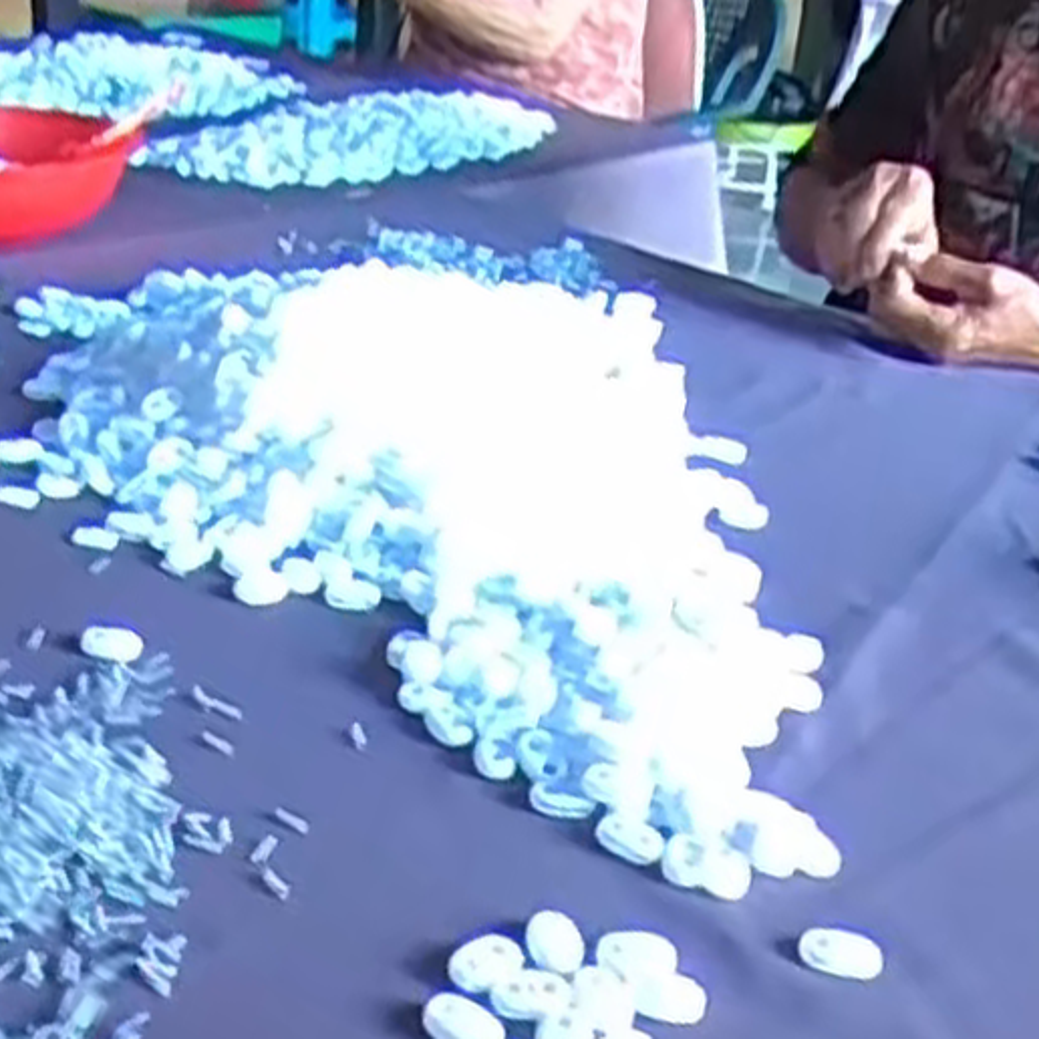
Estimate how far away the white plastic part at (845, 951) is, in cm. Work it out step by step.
Edge pixels: (796, 944), (884, 962)
Actual size ≈ 2.7 cm
Size in pixels = √((884 − 796)² + (962 − 944)²) = 90 px
Focal length ≈ 1540 px
Distance = focal length × actual size ÷ size in pixels = 1540 × 2.7 ÷ 90 = 46.2 cm
